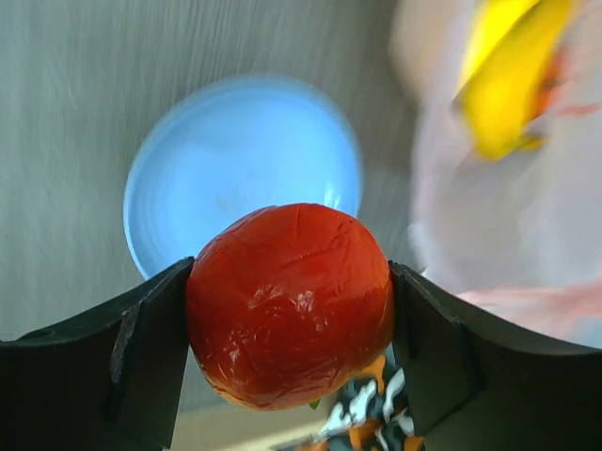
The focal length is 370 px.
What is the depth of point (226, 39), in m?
0.27
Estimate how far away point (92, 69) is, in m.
0.24
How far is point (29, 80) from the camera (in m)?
0.23
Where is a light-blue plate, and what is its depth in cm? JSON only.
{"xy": [188, 160], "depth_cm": 28.4}
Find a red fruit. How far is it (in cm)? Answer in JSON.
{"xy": [282, 282], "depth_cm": 10.3}
